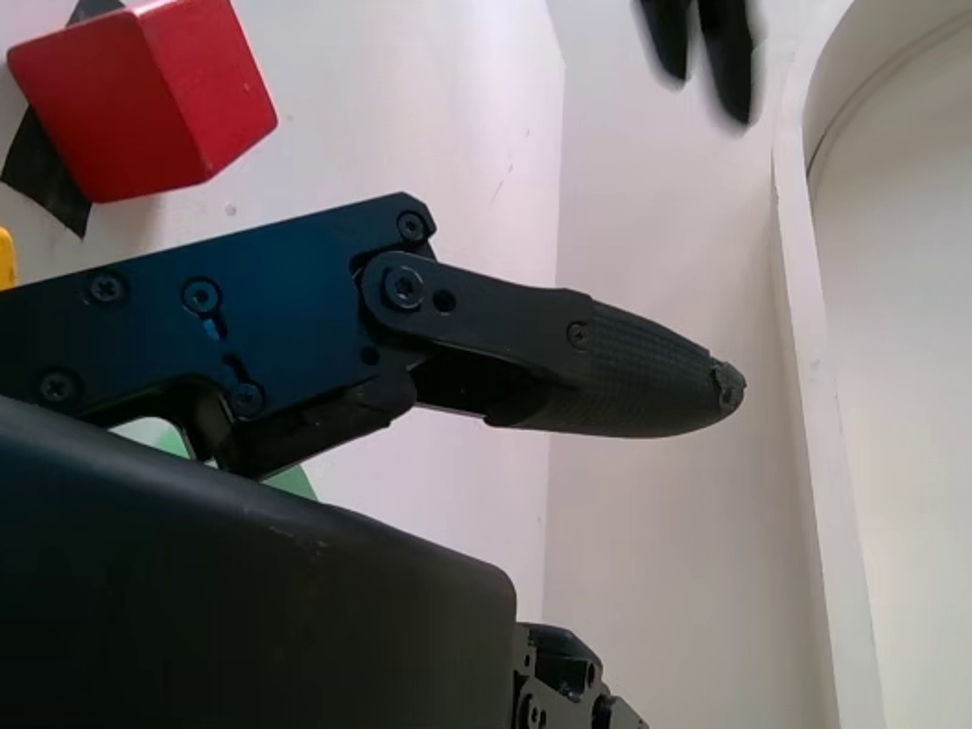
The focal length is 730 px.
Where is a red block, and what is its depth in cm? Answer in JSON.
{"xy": [142, 89], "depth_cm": 19.5}
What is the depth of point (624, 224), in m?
0.86
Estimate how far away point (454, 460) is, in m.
0.50
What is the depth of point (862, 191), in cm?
83.3
